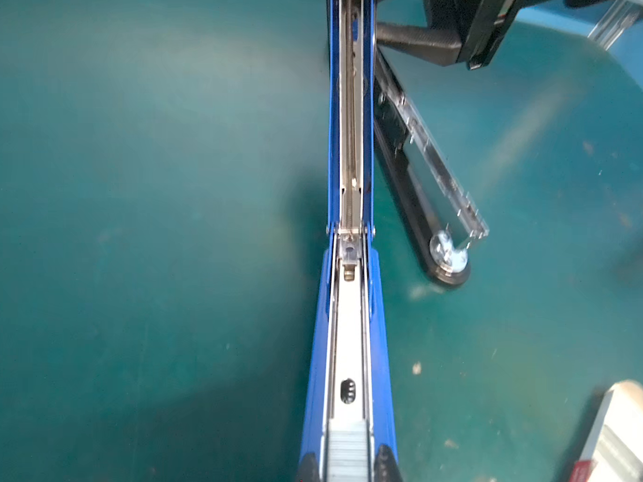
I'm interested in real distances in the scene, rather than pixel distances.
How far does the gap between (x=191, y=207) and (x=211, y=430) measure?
111mm

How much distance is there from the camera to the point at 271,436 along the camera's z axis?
133mm

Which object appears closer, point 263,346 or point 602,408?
point 263,346

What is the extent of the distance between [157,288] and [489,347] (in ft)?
0.618

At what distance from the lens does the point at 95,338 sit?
140 mm

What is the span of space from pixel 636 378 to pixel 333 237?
0.786 feet

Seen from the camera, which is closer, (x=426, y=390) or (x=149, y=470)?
(x=149, y=470)

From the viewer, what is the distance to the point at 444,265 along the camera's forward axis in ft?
0.645

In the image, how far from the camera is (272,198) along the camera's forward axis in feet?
0.666

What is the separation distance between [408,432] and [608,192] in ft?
1.082

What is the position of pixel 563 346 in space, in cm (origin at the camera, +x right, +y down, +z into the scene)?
(16.2, 6.6, 19.4)

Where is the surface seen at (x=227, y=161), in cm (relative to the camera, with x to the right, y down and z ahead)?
(-5.9, -4.6, 21.1)

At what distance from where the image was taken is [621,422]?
0.559 ft

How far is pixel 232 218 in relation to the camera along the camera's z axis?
0.189 meters

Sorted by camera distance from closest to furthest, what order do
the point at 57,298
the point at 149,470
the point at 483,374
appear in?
the point at 149,470
the point at 57,298
the point at 483,374

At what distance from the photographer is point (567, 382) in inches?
7.10

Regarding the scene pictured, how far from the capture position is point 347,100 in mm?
145
